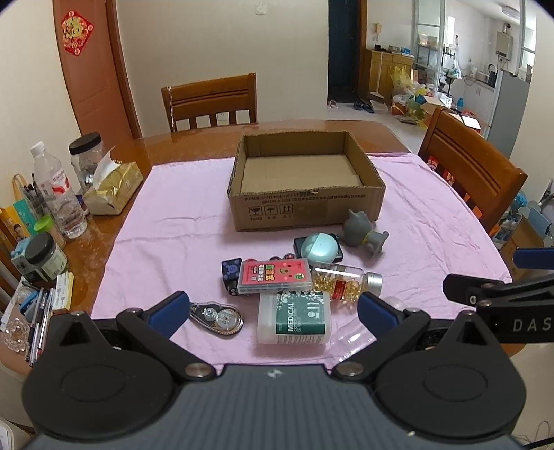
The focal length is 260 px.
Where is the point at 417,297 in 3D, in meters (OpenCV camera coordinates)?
(0.209, 0.095, 0.325)

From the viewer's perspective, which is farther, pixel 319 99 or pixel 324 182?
pixel 319 99

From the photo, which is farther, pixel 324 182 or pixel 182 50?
pixel 182 50

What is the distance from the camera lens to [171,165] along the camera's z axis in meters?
0.617

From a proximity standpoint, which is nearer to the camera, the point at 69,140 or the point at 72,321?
the point at 72,321

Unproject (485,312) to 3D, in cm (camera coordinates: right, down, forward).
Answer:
(8.9, 3.4, 7.8)

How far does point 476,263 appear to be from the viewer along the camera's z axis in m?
0.351

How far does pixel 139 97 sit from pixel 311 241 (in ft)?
7.797

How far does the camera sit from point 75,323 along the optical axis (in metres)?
0.069

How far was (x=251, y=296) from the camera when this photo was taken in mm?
345

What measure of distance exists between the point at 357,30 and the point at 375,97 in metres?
1.176

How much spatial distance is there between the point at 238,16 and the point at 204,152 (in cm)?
174.7

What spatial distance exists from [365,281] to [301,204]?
0.157 meters

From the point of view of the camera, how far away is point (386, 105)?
3.305 meters

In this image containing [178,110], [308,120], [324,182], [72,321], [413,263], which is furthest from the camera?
[178,110]

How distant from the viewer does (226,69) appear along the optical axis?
6.099ft

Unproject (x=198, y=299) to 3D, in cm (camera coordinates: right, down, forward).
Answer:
(-10.5, 9.4, 34.4)

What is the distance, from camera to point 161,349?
67mm

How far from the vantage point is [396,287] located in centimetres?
34.1

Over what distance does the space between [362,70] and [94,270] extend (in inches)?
166.90

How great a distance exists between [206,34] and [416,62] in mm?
3389

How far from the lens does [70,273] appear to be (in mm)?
360

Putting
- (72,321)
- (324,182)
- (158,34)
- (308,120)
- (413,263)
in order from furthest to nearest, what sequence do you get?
(158,34)
(308,120)
(324,182)
(413,263)
(72,321)
